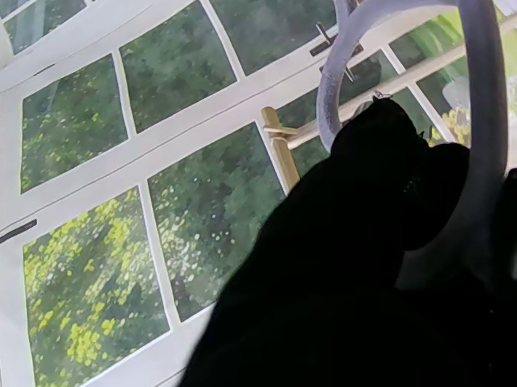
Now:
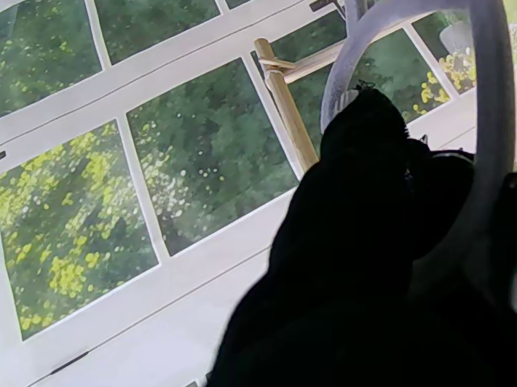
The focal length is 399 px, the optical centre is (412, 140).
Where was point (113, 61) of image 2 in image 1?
[139, 130]
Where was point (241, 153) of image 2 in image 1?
[252, 215]
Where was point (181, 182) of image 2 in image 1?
[194, 246]
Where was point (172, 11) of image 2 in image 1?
[194, 80]
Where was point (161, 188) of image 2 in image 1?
[175, 253]
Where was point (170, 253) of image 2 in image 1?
[181, 319]
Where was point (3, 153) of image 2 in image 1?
[34, 221]
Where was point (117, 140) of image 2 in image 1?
[138, 206]
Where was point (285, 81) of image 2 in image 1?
[288, 147]
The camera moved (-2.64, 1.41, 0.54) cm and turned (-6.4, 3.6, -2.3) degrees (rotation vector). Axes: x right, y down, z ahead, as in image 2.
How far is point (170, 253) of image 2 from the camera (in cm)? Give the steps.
Match in image 1: (181, 319)
Lens distortion: small
Without the rotation = (181, 319) rotated by (6.4, -3.6, 2.3) degrees = (151, 264)
Parallax in x = 151 - 170 = -19 px
Pixels from centre = 151 - 412 = -261 px
Depth = (focal length * move right - pixels from centre * move ahead) / parallax = (399 * (-2.64) - (-261) * 0.54) / (-19) = (-1053.36 - (-140.94)) / (-19) = -912.42 / (-19) = 48.0 cm
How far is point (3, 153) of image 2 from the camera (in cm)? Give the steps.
Match in image 1: (34, 221)
Lens distortion: too large to triangulate
Estimated depth ≈ 53.9 cm
